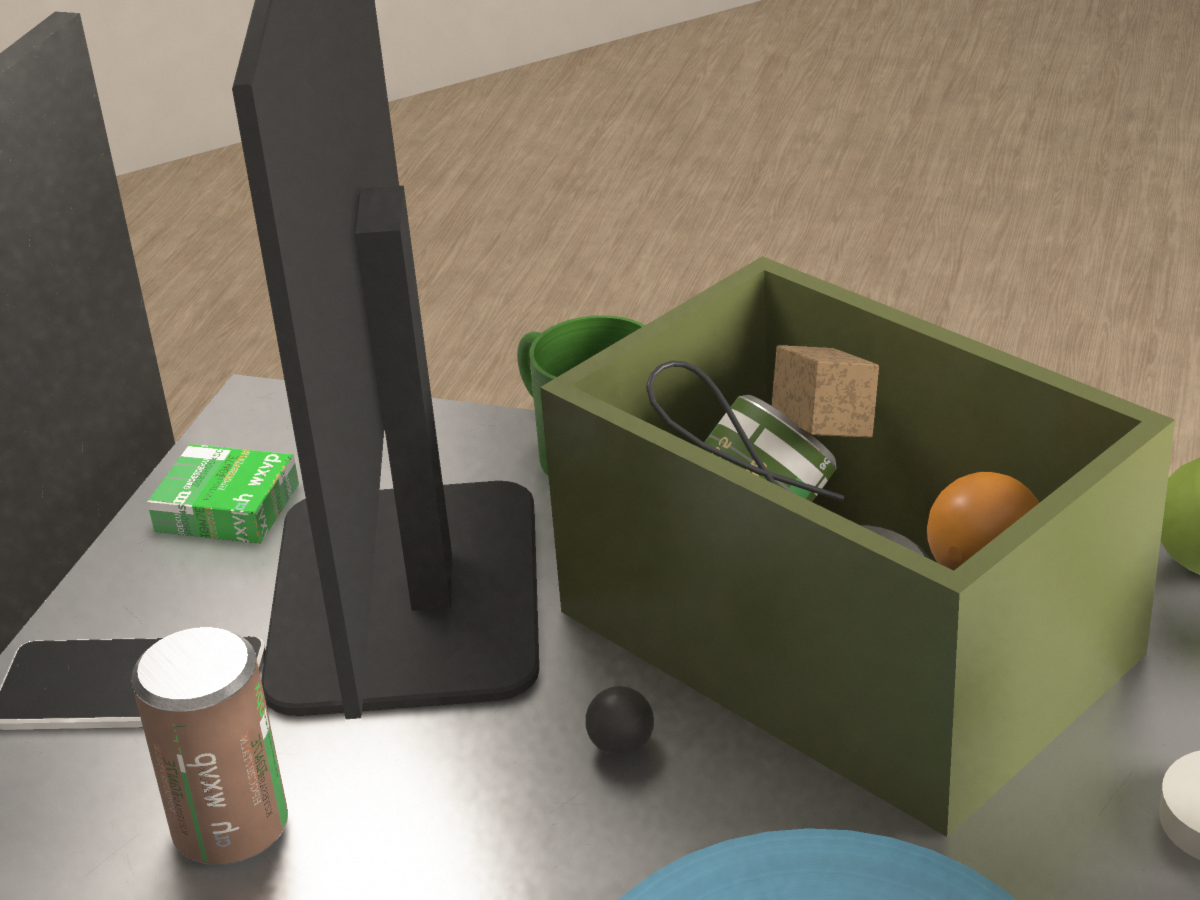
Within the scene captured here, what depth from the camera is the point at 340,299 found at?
1.029m

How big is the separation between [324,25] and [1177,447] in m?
2.183

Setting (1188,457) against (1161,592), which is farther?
(1188,457)

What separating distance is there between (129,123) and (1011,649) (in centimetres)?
317.4

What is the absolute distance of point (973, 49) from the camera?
4207 millimetres

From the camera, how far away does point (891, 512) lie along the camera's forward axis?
1.285 metres

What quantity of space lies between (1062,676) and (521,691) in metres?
0.318

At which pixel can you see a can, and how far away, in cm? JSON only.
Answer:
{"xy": [211, 745], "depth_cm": 104.8}

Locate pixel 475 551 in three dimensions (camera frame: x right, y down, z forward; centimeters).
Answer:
(-8.2, 6.7, 130.8)

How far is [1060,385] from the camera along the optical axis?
1.138 meters

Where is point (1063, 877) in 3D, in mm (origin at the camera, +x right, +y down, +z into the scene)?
(246, 227, 1057)

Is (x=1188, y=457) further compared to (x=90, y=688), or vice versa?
(x=1188, y=457)

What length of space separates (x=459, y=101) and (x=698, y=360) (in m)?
2.998

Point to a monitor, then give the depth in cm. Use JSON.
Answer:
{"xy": [360, 389], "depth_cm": 108.8}

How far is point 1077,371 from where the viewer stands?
10.374 ft

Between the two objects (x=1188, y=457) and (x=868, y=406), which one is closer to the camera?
(x=868, y=406)

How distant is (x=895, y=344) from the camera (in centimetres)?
121.4

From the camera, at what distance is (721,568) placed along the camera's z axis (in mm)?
1123

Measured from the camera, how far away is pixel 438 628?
124.5cm
